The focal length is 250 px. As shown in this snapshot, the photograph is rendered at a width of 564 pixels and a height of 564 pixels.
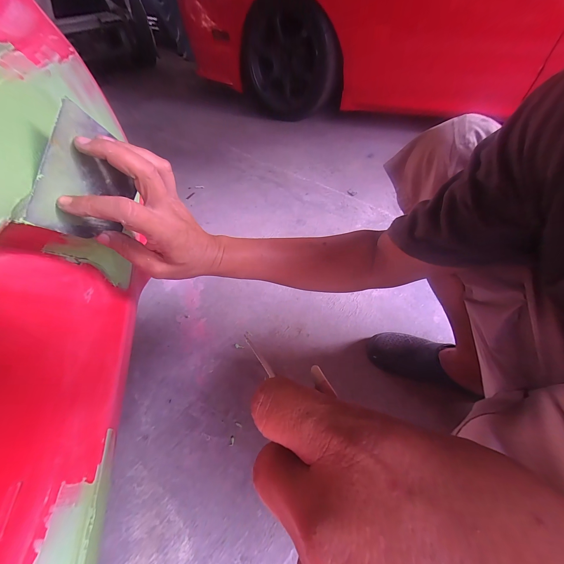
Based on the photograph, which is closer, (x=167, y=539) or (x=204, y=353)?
(x=167, y=539)

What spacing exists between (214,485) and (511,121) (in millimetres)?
697

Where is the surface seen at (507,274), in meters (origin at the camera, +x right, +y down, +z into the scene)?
(0.269, -0.009, 0.303)

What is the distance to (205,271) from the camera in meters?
0.321

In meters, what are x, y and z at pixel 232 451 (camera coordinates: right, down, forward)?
(-0.105, 0.362, 0.543)

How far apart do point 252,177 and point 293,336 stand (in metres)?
1.017

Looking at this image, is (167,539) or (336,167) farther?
(336,167)

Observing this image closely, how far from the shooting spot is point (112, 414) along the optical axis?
0.258 meters

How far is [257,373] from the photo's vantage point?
657 mm

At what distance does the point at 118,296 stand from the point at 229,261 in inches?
5.87

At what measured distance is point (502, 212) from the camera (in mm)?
234

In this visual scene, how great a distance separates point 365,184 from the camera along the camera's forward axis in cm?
119.8

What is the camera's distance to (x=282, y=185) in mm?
1318

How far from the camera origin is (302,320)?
29.46 inches

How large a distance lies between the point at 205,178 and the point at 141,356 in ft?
3.412

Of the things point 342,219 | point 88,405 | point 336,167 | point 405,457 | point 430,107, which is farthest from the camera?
point 430,107

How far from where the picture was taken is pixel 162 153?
166.7 centimetres

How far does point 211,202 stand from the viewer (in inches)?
48.94

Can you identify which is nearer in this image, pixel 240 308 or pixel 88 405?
pixel 88 405

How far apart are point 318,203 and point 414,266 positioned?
2.895 feet

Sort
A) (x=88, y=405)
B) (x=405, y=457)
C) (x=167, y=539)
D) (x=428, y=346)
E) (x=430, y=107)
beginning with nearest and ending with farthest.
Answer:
(x=405, y=457), (x=88, y=405), (x=167, y=539), (x=428, y=346), (x=430, y=107)

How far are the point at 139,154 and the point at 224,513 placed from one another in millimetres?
604

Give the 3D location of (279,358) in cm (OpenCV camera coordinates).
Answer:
(-0.6, 20.4, 67.6)
